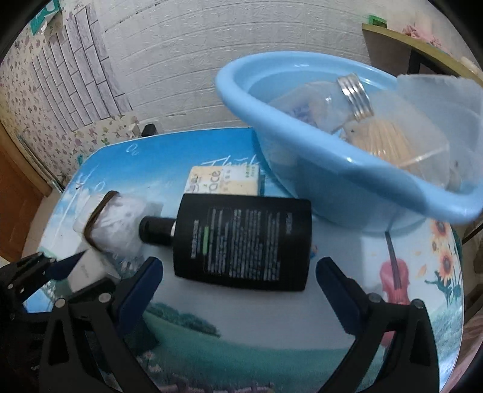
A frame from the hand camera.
Query: To get to the flat black bottle, what vertical direction in the photo does the silver cap @ x=356, y=96 need to move in?
Result: down
Query: On the image's horizontal axis, does the small cream box @ x=225, y=181 fall left or right of the silver cap @ x=356, y=96?
Result: left
Query: With the gripper fingers opening to 30mm, is the flat black bottle narrow enough to fit between them? Return a boolean.
Result: false
Query: Moving the blue basin @ x=347, y=178 so it sits at the flat black bottle: farther from the camera, or closer to the camera?
Result: farther
Query: Keeping the silver cap @ x=356, y=96 where it is, which way must the flat black bottle be moved to reach it, right or left?
Result: right
Query: With the silver cap @ x=356, y=96 as the destination, does the small cream box @ x=225, y=181 travel closer to the camera or farther from the camera?
Result: closer
Query: I need the blue basin @ x=347, y=178 at the small cream box @ x=225, y=181. Do I move it left or right in the picture?
Result: left
Query: Please state whether the silver cap @ x=356, y=96 is down or up from the small cream box @ x=225, y=181 in the image frame.
Result: up
